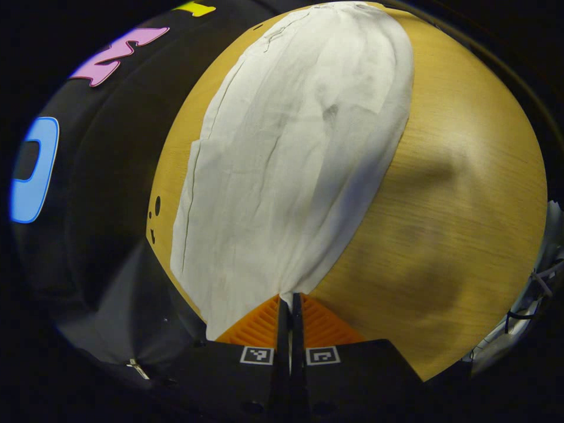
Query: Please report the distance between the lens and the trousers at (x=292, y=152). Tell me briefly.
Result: The trousers at (x=292, y=152) sits about 6.0 in away.
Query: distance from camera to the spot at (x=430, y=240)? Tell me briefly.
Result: The camera is 3.4 in from the spot at (x=430, y=240).
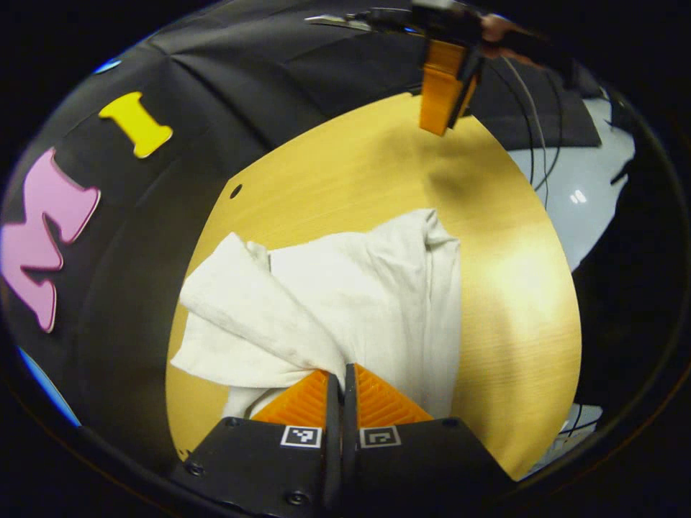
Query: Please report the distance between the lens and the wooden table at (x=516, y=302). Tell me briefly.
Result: The wooden table at (x=516, y=302) sits about 5.6 in away.
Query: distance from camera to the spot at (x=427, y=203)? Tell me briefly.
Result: The camera is 9.0 in from the spot at (x=427, y=203).
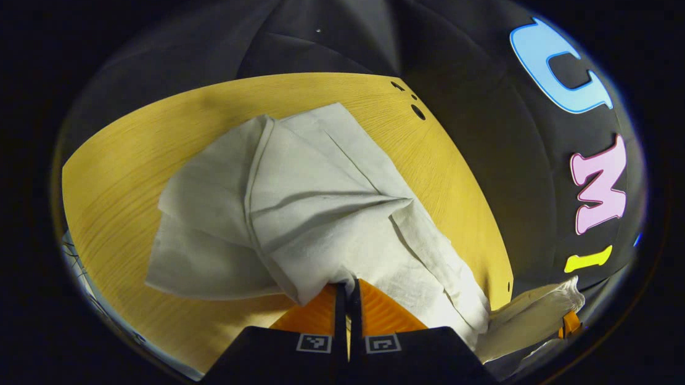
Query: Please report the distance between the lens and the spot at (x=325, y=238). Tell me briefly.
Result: The spot at (x=325, y=238) sits about 4.9 in away.
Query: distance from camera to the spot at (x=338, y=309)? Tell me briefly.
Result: The camera is 3.3 in from the spot at (x=338, y=309).
